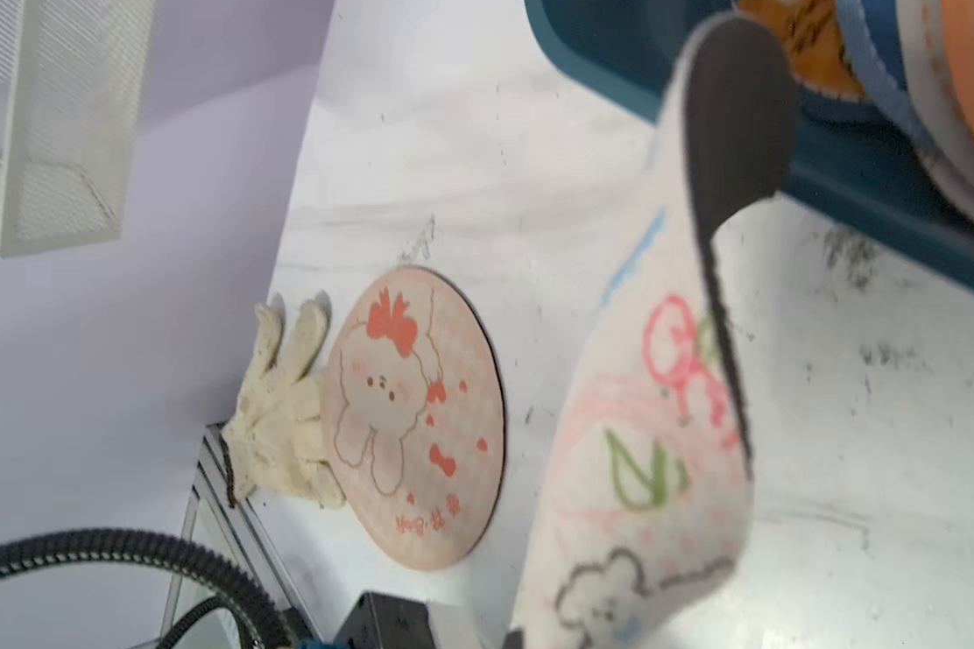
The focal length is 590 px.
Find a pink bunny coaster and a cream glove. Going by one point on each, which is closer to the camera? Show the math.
Pink bunny coaster: pixel (411, 417), depth ~ 37.3 cm
Cream glove: pixel (280, 413), depth ~ 47.0 cm
Compare the depths: 37.3 < 47.0
Closer: pink bunny coaster
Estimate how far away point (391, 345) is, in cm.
38.7
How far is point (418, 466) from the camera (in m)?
0.369
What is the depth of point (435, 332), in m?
0.359
